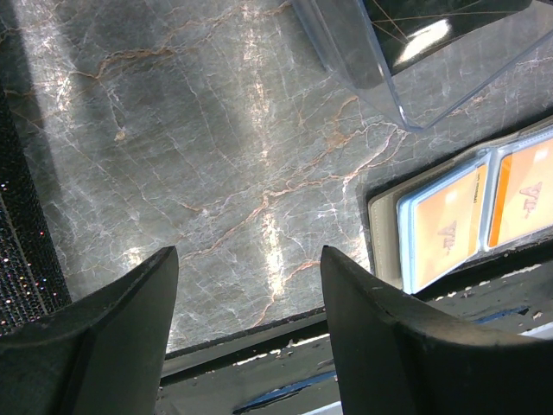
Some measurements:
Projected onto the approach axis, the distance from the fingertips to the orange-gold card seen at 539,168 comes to 0.089 m.
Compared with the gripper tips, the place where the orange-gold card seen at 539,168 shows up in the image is higher.
